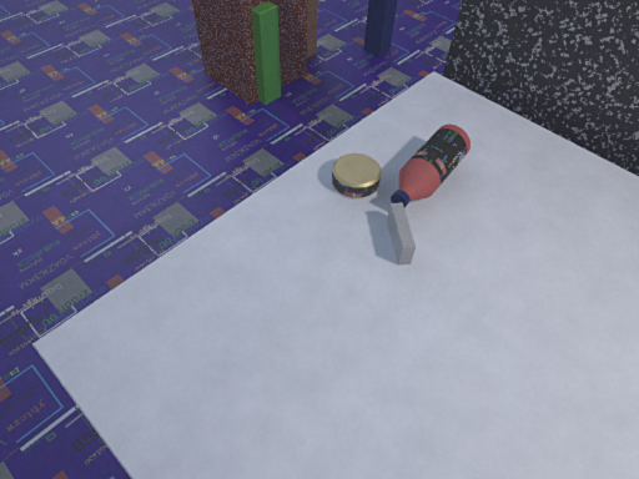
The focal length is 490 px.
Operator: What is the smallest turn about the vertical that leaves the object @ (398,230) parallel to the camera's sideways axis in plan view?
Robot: 83 deg
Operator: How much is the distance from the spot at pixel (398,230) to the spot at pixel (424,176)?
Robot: 114 mm
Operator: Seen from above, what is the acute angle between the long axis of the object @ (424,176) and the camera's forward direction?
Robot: 35 deg
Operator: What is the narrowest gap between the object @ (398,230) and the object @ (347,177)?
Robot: 60 mm
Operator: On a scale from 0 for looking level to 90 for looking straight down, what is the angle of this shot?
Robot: 52 deg
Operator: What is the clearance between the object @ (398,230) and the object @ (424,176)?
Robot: 7 mm
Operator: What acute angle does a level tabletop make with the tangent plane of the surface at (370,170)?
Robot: 0 deg
